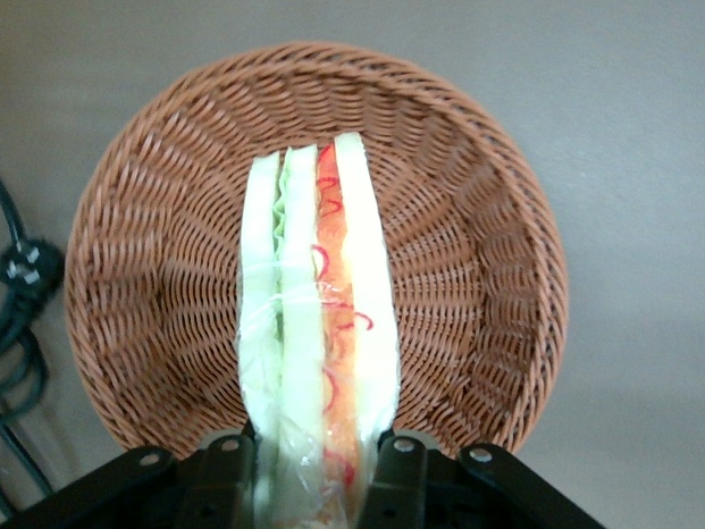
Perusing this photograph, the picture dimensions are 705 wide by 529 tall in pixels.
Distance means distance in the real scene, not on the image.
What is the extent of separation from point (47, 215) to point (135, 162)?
0.112m

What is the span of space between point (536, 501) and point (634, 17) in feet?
1.009

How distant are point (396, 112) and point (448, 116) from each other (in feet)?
0.108

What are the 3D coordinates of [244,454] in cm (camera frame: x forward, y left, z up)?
(11.1, 2.7, -4.8)

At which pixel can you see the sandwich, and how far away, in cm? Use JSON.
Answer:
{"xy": [320, 319], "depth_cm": 13.2}

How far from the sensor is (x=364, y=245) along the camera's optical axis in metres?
0.145

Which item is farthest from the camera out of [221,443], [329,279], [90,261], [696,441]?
[696,441]

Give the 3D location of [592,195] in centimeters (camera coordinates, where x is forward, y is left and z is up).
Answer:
(28.7, -15.8, 4.5)

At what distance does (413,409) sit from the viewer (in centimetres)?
29.6

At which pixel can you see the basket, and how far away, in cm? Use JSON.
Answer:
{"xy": [478, 275], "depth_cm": 28.6}

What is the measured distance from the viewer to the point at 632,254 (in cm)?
28.9

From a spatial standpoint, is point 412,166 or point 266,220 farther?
point 412,166

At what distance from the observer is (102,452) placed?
33.3cm

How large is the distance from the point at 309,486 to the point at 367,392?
28 millimetres

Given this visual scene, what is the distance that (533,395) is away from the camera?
245mm

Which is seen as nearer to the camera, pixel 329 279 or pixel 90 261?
pixel 329 279

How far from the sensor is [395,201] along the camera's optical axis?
0.279 metres

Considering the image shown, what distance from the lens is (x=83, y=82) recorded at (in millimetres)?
305

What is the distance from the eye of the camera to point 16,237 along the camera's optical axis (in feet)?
1.023
